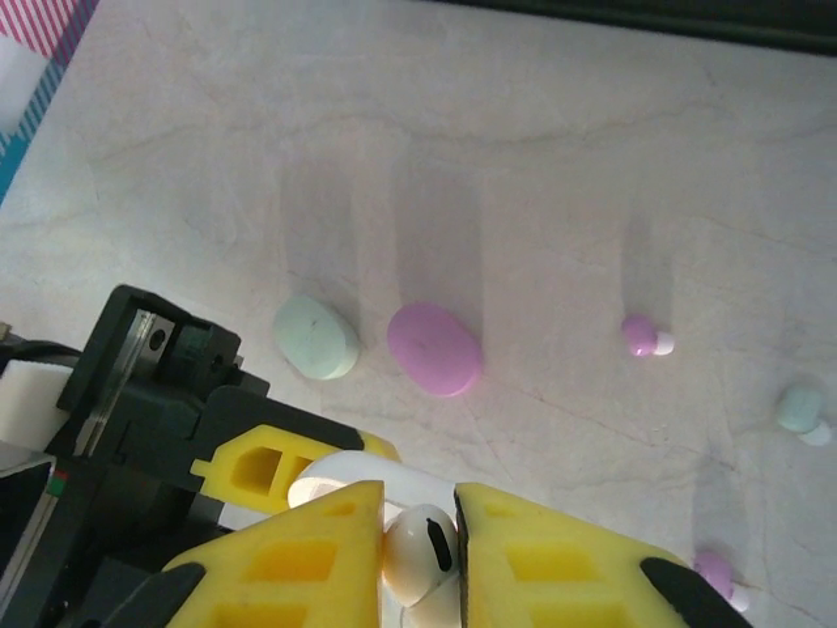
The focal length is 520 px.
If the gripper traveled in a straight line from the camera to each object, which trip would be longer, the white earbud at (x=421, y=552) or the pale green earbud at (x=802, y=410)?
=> the pale green earbud
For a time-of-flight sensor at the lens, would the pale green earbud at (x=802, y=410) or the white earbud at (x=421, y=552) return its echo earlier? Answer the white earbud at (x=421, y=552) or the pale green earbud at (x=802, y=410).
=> the white earbud
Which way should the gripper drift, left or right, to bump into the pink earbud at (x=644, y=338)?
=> right
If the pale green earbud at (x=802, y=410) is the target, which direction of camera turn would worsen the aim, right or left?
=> left
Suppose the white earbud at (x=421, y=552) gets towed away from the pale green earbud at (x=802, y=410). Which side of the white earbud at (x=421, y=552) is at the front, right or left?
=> left
